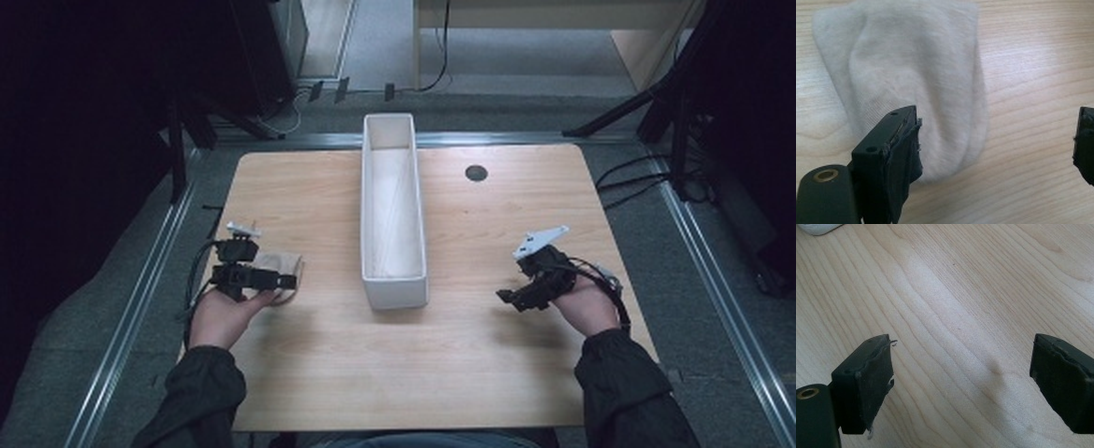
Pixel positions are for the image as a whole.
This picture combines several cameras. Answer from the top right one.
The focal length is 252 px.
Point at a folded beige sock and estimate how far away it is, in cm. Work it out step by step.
Position in the image: (912, 79)
Edge pixels: (838, 95), (983, 80)
Size in pixels = √((983 - 838)² + (95 - 80)²) = 146 px
True size ≈ 8.6 cm
Depth = focal length · true size / size in pixels = 252 · 8.6 / 146 = 14.8 cm
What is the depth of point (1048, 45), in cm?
17.8
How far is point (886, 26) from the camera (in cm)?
14.1
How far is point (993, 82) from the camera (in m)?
0.165
